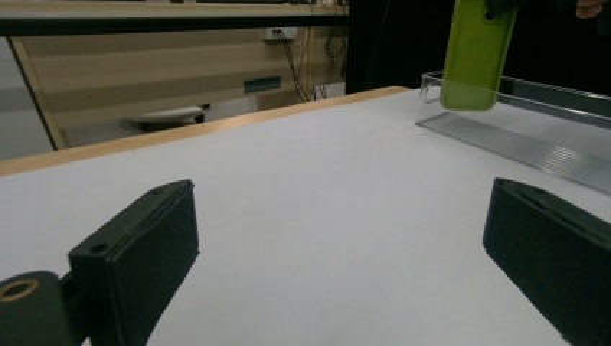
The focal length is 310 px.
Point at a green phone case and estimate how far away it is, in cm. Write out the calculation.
Location: (480, 33)
Endpoints: (447, 50), (503, 63)
Span in pixels = sqrt((503 - 447)**2 + (63 - 50)**2) = 57 px
Actual span ~ 7.5 cm
Distance from the camera = focal length * actual span / span in pixels = 310 * 7.5 / 57 = 40.8 cm
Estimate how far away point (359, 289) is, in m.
0.20
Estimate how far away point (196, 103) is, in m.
1.43
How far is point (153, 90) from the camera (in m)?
1.30
